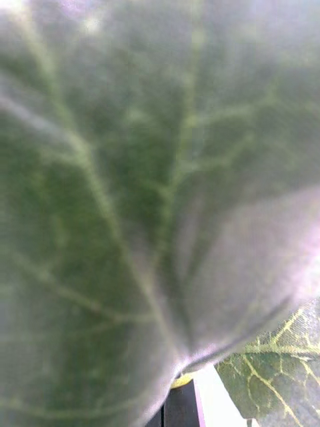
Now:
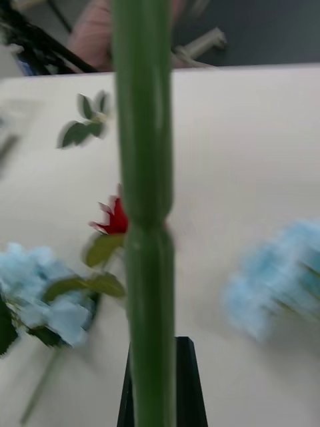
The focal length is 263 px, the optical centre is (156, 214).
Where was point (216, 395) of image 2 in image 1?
out of view
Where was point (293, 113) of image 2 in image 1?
out of view
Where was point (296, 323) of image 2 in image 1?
out of view
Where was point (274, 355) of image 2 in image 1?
out of view
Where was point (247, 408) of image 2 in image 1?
out of view
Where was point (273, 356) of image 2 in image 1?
out of view
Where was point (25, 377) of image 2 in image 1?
out of view
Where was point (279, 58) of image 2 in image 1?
out of view
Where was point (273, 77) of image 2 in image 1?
out of view
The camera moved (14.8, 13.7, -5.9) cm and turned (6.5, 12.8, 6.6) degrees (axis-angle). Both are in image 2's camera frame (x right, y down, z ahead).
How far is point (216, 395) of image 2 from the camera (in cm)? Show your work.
In image 1: out of view, so can't triangulate
Depth by eye ≈ 23.9 cm
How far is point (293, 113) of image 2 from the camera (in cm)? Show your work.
In image 1: out of view, so can't triangulate
Depth by eye ≈ 33.6 cm
